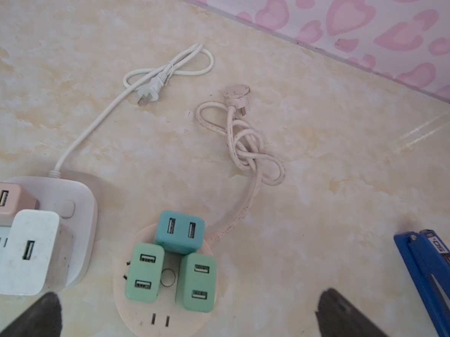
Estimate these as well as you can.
Q1. A person stands in front of the camera, facing it. Which of their hands, right or left, is nearer to the white plug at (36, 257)?
[A] left
[B] right
A1. [B] right

Q2. If the wrist turned the camera away from the white plug, would it be turning right or left?
[A] left
[B] right
A2. [B] right

Q3. If one person said the white power strip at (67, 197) is left of the teal adapter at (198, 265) and another said the teal adapter is left of the white power strip, which claim would be right, the first claim or the second claim?
[A] the second claim
[B] the first claim
A3. [B] the first claim

Q4. Suppose the teal adapter is moved to where the white power strip now sits. Which way does it go in the image, right or left?
[A] left
[B] right
A4. [A] left

